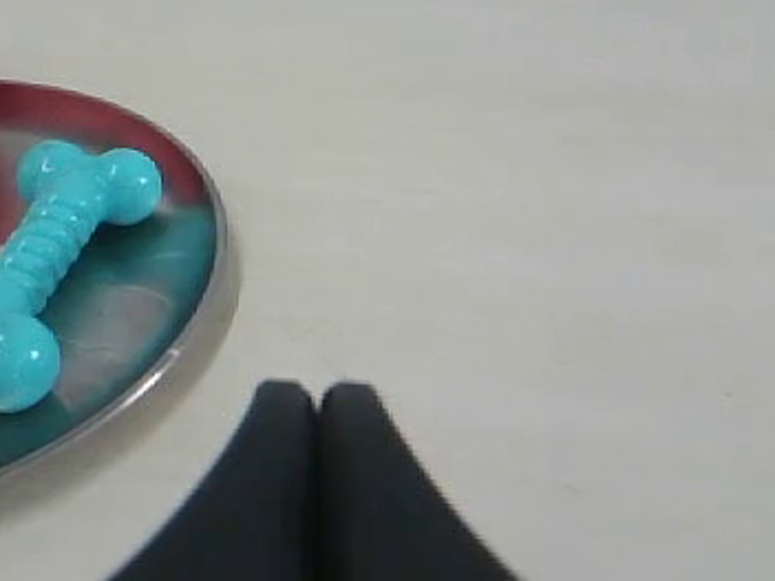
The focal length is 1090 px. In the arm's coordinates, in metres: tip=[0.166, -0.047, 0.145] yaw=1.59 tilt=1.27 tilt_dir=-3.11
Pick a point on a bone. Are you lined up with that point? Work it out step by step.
Bone: pixel (20, 277)
Where the gripper would land if it went straight down: below the image
Gap right in the image ≈ -0.099 m
Gap up in the image ≈ 0.210 m
Image right, in the arm's axes = (cos(yaw), sin(yaw)) = (cos(1.59), sin(1.59)) = (-0.019, 1.000)
Image up, in the arm's axes = (-sin(yaw), cos(yaw)) = (-1.000, -0.019)
Move = gap right * image right + gap up * image up = -0.099 * (-0.019, 1.000) + 0.210 * (-1.000, -0.019) = (-0.208, -0.103) m
New position = tip + move = (0.166, -0.047) + (-0.208, -0.103) = (-0.042, -0.150) m
Distance to move = sqrt((-0.208)^2 + (-0.103)^2) = 0.232 m
Lined up (within 0.02 m)? 0.232 >= 0.02, so no
